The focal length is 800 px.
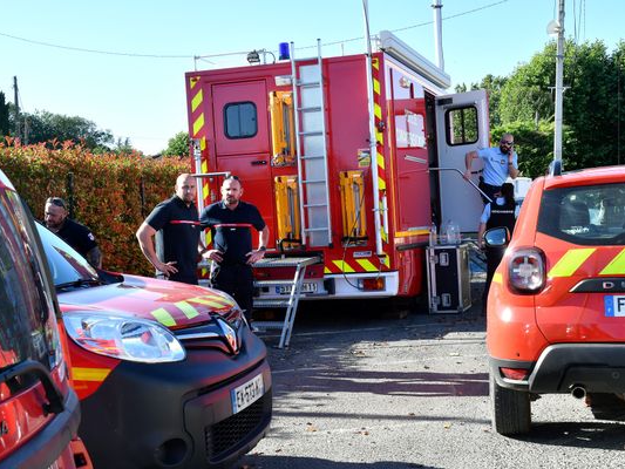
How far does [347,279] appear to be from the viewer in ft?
29.5

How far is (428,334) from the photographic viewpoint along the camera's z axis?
8.63m

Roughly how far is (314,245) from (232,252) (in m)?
2.03

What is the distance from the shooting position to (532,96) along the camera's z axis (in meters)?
59.9

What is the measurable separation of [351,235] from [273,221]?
3.20 feet

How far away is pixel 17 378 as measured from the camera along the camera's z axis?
180cm

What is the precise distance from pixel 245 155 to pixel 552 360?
231 inches

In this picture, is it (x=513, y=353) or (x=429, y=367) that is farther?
(x=429, y=367)

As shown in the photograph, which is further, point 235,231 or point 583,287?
point 235,231

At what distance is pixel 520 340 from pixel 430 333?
445cm

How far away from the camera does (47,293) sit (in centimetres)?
220

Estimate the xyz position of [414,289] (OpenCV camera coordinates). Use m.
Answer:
(1.25, 0.67, 9.70)

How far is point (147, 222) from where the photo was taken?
6.79 m

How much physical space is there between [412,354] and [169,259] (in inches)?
97.3

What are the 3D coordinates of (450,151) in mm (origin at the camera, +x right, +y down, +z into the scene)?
(1975, -1180, 11317)

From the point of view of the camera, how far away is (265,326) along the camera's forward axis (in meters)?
8.67

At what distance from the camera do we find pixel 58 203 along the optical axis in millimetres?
7043

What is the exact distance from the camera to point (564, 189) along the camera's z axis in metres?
4.48

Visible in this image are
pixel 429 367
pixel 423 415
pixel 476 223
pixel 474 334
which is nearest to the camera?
pixel 423 415

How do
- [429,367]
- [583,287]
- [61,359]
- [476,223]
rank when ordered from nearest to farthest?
[61,359] < [583,287] < [429,367] < [476,223]

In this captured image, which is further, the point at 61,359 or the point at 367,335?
the point at 367,335

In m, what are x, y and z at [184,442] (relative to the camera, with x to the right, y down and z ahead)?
(-0.54, 0.88, 3.37)

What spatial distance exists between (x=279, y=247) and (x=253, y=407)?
535 cm
